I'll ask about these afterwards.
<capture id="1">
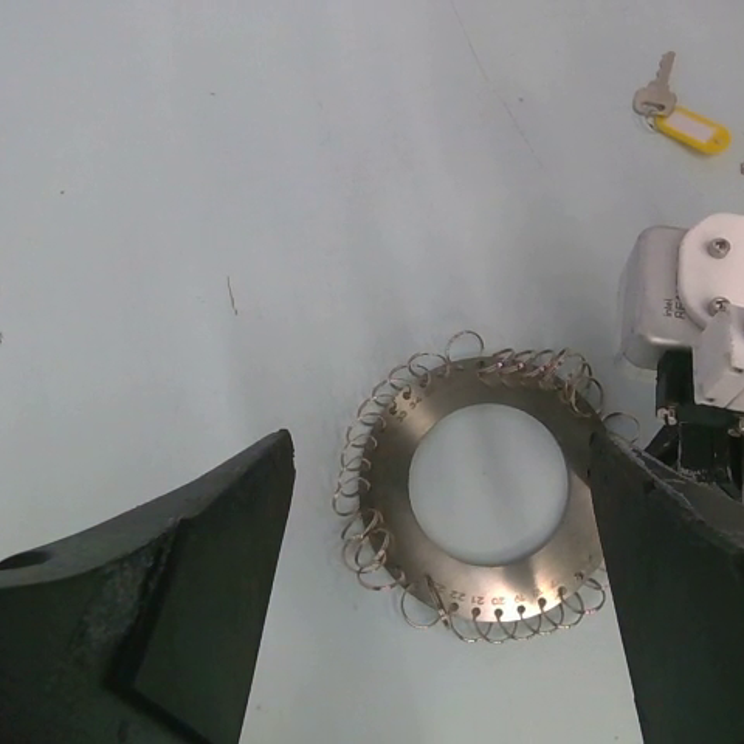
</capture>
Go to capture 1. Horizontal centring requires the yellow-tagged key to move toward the left.
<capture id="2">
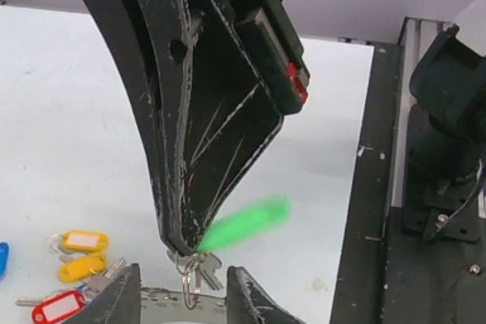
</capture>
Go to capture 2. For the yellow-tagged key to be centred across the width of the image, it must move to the right.
